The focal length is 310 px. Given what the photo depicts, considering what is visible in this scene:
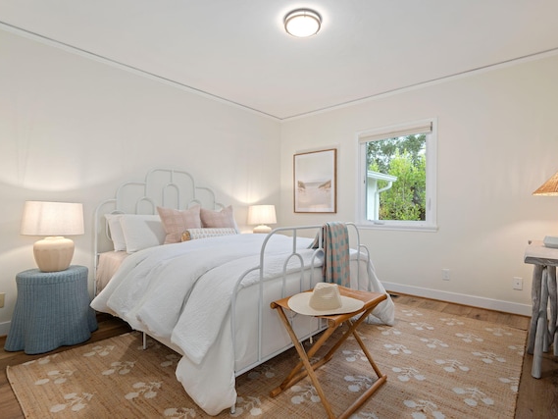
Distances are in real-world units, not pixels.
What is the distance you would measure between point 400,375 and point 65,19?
3.48 m

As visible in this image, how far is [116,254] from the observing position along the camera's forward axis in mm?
2790

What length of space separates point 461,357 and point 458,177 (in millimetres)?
1910

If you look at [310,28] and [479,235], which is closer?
[310,28]

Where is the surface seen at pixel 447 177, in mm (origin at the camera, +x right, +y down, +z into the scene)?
(1840, -352, 3364)

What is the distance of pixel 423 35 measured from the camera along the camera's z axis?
8.34ft

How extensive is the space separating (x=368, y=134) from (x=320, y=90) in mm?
829

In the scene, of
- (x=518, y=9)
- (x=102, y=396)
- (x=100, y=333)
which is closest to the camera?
(x=102, y=396)

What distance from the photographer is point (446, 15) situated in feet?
7.45

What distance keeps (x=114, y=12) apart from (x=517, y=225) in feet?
12.8

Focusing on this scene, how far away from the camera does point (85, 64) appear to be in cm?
293

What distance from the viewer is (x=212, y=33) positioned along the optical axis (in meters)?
2.58

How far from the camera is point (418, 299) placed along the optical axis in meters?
3.48

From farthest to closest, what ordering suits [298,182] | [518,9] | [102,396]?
[298,182] > [518,9] > [102,396]

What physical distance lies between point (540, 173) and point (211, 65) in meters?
3.30

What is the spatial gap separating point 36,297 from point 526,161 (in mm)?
4234

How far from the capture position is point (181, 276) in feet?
6.00

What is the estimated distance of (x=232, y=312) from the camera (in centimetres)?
156

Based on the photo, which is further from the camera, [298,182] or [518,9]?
[298,182]

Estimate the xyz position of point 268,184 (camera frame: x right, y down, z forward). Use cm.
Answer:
(-16, -37, 476)

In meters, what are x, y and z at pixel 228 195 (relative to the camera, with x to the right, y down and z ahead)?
(-0.67, -0.18, 4.20)

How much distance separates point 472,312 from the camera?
3052mm
